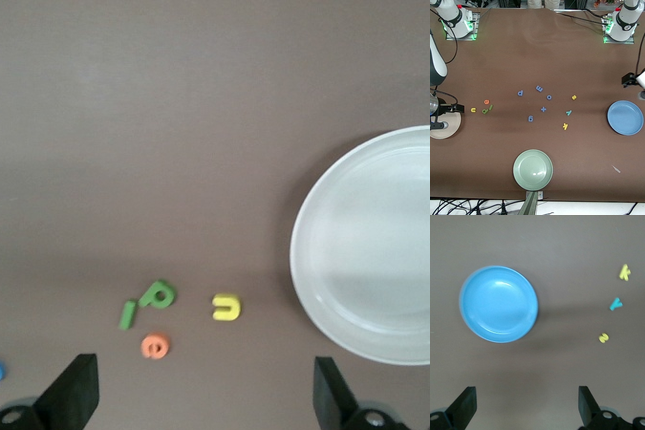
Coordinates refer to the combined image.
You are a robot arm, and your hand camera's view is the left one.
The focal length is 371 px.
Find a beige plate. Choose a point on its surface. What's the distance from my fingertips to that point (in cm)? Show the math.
Where the fingertips would meet: pixel (209, 365), depth ~ 16.4 cm
Beige plate: pixel (417, 244), depth ~ 30.8 cm
Forward = object depth - fingertip depth = 30.8 - 16.4 = 14.4 cm
Right of the fingertips ~ 16.4 cm
Down from the fingertips ~ -4.9 cm
Straight-line distance = sqrt(forward**2 + right**2 + down**2) = sqrt(14.4**2 + 16.4**2 + (-4.9)**2) = 22.4 cm
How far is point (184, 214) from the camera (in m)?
0.329
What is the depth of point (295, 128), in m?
0.298
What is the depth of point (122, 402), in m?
0.395
